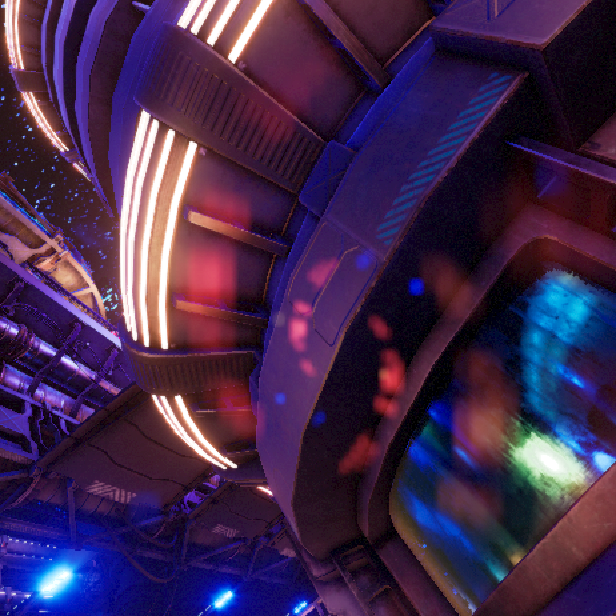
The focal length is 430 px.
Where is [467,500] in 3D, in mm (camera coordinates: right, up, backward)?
(1023, -1239, -2547)

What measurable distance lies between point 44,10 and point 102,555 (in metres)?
35.9

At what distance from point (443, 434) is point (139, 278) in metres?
2.67

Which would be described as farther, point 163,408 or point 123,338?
point 163,408

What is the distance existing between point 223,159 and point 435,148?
163 cm

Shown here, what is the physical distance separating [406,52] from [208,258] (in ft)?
6.95

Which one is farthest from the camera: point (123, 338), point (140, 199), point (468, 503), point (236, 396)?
point (236, 396)

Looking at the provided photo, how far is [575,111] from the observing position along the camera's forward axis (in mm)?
2134

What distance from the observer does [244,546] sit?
18331mm

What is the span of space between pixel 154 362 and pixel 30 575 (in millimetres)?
42198

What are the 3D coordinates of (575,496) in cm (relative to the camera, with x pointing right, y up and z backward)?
(139, -98, -203)

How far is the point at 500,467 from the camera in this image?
2.36m

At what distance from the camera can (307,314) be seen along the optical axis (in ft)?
8.97

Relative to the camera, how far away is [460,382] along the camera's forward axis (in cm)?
262

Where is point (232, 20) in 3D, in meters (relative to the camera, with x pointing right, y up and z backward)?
(-0.47, 1.82, -3.00)

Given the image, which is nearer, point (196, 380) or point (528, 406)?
point (528, 406)

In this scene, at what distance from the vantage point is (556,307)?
232 centimetres

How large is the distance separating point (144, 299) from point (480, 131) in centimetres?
281

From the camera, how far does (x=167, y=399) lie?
4370mm

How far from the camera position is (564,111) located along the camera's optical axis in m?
2.12

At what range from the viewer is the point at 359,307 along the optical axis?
2.40m

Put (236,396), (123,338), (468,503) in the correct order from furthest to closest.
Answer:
(236,396) > (123,338) > (468,503)

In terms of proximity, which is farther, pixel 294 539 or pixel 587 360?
pixel 294 539
